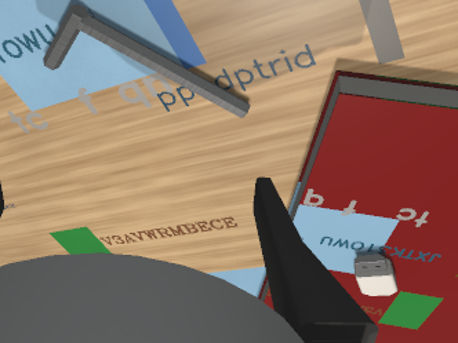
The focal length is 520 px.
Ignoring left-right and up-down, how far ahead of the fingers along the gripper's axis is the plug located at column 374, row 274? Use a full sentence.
The approach depth from the fingertips to the plug located at column 374, row 274 is about 6.8 centimetres.
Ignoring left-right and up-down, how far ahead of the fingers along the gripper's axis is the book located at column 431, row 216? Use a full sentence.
The approach depth from the fingertips to the book located at column 431, row 216 is about 6.4 centimetres.
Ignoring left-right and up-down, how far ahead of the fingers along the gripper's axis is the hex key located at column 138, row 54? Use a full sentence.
The approach depth from the fingertips to the hex key located at column 138, row 54 is about 7.5 centimetres.
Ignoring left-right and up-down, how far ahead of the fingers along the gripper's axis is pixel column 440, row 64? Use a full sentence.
The approach depth from the fingertips to pixel column 440, row 64 is about 6.3 centimetres.
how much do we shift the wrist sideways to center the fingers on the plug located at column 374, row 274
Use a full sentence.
The left-right offset of the plug located at column 374, row 274 with respect to the end effector is 11.8 centimetres right.
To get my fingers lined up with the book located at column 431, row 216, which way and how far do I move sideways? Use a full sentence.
Relative to the jaws, the side-to-side position of the book located at column 431, row 216 is 13.5 centimetres right.
